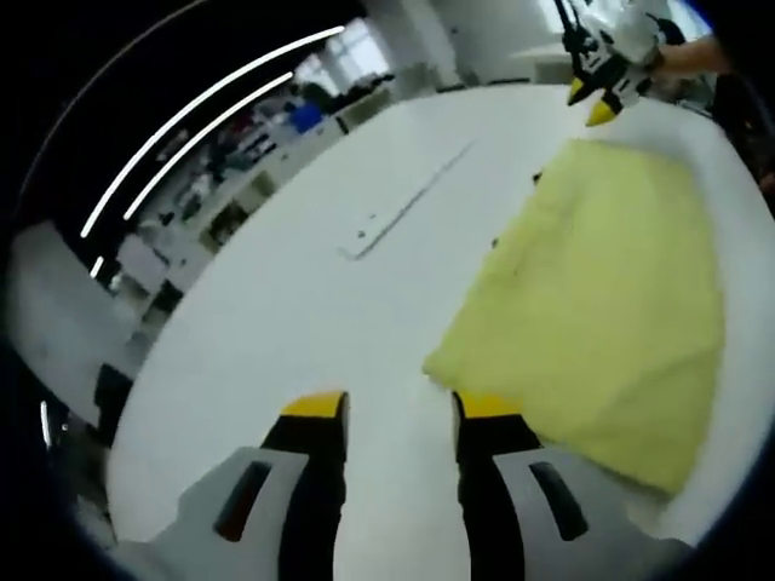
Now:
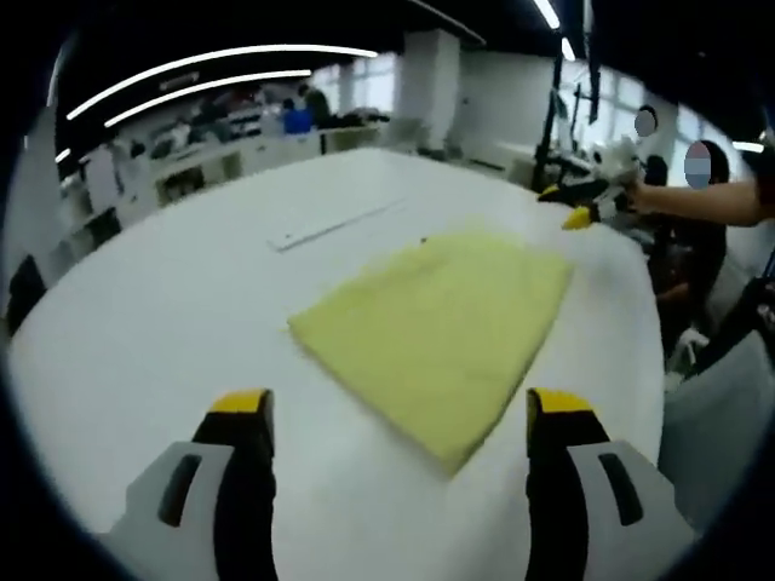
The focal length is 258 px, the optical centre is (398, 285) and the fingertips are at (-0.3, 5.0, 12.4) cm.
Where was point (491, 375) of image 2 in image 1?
[693, 355]
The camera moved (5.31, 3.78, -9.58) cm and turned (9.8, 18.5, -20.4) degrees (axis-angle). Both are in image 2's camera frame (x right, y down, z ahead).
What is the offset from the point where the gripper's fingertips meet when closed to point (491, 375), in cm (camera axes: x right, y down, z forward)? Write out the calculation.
In image 1: (693, 355)
Lens distortion: too large to triangulate
Estimated depth ≈ 21.0 cm
Right of the camera ≈ 8.3 cm
Down from the camera ≈ 8.1 cm
Offset = (right, down, depth) − fingertips = (8.3, 8.1, 21.0) − (-0.3, 5.0, 12.4) = (8.6, 3.1, 8.6) cm
Between the fingers? no
